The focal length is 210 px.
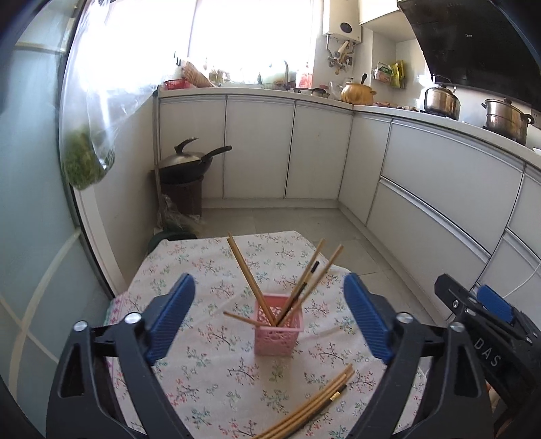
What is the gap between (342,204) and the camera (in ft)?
4.71

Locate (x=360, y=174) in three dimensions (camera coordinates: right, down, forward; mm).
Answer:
(553, -284, 1172)

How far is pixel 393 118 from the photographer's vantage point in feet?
2.70

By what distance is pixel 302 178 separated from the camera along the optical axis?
134.8cm

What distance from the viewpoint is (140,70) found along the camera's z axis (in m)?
0.60

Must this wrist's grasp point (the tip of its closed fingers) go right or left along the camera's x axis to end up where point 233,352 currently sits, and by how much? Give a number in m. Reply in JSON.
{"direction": "left", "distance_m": 0.068}

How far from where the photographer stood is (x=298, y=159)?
127.3 centimetres

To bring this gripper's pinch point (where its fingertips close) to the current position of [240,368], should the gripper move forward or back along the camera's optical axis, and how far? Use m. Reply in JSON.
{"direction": "forward", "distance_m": 0.164}

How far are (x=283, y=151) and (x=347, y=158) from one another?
44.7 centimetres

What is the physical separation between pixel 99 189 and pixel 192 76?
2.854 ft

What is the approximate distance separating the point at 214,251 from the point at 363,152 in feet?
3.39

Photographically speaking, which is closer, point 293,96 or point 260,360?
point 260,360

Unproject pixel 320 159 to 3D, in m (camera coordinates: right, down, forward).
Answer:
(0.323, -0.402, 1.295)

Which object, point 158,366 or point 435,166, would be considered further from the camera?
point 435,166

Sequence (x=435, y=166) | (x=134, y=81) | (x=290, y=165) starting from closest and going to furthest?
1. (x=134, y=81)
2. (x=435, y=166)
3. (x=290, y=165)

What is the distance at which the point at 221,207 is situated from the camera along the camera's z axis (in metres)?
1.36

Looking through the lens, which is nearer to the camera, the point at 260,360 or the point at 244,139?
the point at 260,360

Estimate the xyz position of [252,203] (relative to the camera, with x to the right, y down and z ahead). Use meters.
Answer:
(-0.123, -0.118, 1.384)

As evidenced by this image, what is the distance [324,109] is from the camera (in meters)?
1.13

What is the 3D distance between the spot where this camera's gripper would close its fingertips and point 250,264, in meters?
0.41

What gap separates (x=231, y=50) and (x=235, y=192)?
1.24m

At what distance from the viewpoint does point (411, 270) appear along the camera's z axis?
77.8cm

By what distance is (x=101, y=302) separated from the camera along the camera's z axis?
0.35m

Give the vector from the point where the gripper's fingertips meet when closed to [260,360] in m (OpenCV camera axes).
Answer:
(-0.017, 0.215, 0.183)

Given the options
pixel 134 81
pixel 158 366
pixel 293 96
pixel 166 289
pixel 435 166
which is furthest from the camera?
pixel 293 96

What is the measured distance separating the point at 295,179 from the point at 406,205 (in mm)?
734

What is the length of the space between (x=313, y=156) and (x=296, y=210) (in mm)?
395
